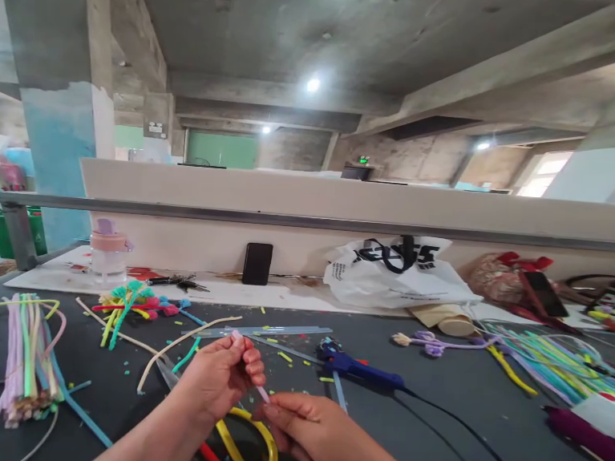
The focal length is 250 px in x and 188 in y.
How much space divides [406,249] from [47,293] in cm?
94.2

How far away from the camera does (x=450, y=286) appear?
31.23 inches

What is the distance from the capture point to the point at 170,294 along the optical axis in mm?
545

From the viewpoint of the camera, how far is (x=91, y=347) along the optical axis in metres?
0.307

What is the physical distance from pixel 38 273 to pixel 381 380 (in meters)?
0.854

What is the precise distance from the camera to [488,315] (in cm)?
88.9

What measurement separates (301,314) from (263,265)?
21.4cm

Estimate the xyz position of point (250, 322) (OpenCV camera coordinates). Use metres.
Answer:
(-0.117, 0.266, 0.520)

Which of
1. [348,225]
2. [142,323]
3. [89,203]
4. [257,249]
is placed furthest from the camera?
[348,225]

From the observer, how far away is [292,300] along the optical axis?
0.685 meters

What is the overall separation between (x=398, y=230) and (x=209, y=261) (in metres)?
0.575

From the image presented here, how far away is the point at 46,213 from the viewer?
1736mm

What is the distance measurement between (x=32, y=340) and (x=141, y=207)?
1.485ft

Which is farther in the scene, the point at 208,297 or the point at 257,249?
the point at 257,249

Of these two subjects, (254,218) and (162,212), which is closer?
(162,212)

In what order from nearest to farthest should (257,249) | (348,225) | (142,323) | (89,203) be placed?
(142,323)
(89,203)
(257,249)
(348,225)

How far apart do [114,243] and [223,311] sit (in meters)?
0.337

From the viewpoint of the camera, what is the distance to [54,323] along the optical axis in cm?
29.5

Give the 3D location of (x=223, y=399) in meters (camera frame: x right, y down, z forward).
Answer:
(-0.080, 0.237, 0.227)

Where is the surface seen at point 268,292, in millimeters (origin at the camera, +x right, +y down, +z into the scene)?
(-103, 231, 700)

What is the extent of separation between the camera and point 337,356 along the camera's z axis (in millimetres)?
449

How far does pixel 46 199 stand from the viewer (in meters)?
0.460
